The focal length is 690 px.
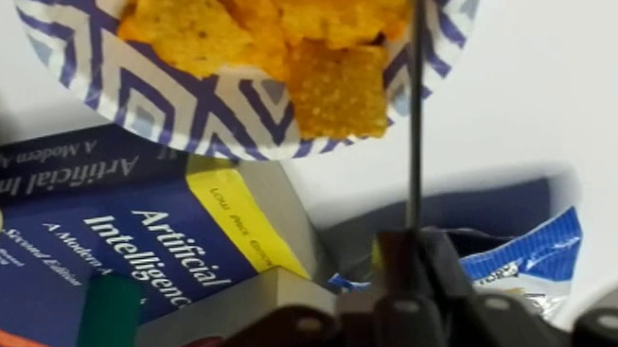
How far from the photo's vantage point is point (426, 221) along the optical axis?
0.393 meters

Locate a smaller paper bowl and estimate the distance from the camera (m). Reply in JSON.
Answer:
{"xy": [142, 109], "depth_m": 0.257}

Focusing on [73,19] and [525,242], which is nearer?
[73,19]

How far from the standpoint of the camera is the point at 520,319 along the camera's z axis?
0.125m

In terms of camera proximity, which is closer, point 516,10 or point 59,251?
point 516,10

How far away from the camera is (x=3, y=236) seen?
1.093 feet

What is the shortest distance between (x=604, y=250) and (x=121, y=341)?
0.949ft

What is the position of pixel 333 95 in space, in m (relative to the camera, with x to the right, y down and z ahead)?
(0.009, -0.030, 0.271)

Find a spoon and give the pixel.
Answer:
(416,61)

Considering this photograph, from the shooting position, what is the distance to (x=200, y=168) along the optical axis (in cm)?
29.5

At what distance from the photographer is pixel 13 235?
0.333 metres

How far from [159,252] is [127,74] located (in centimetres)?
12.5

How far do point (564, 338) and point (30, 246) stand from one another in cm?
28.5

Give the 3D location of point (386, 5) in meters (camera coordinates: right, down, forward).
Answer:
(0.026, -0.058, 0.241)

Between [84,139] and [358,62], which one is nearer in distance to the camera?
[358,62]

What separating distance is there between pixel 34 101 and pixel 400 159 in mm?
178

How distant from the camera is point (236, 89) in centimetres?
28.0

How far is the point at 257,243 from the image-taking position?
1.111 feet

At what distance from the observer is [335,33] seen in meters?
0.256
